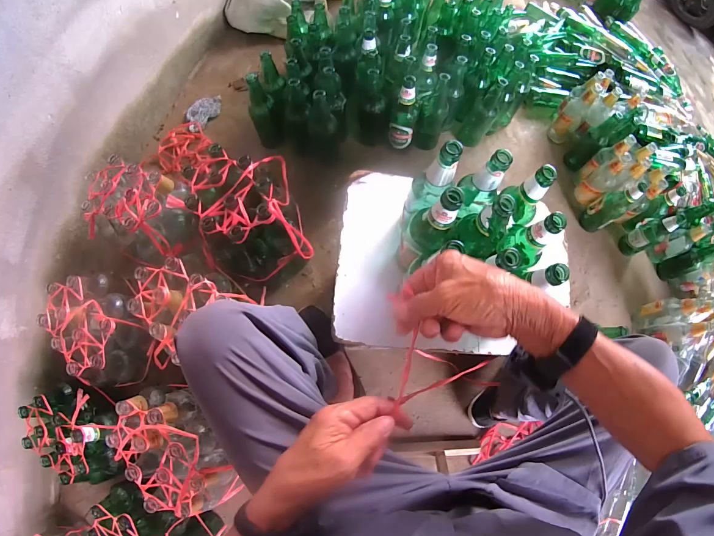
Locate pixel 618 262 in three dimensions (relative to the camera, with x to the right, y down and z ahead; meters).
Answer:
(0.764, -0.035, 0.914)

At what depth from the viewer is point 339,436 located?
0.959 feet

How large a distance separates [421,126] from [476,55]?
0.269 metres

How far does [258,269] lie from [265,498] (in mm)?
512

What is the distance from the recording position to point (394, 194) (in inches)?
28.16

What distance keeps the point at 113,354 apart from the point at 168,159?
570mm

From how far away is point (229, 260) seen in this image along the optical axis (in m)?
0.718

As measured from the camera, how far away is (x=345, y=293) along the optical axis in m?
0.662

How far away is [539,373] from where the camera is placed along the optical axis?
1.051 feet

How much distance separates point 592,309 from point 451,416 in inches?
19.52

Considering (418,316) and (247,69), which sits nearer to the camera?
(418,316)

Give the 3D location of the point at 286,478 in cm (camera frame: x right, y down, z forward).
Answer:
(-6.1, 17.1, 27.3)

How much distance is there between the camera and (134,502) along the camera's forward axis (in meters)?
0.553

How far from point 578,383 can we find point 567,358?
0.028m

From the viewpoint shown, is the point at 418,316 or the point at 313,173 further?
the point at 313,173

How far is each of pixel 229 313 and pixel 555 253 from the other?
61.5 centimetres

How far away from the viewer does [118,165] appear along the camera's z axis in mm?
676

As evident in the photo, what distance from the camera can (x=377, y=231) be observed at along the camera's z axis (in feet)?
2.277

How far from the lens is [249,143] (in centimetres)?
101.5

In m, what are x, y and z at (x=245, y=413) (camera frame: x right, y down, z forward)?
(-0.118, 0.148, 0.358)
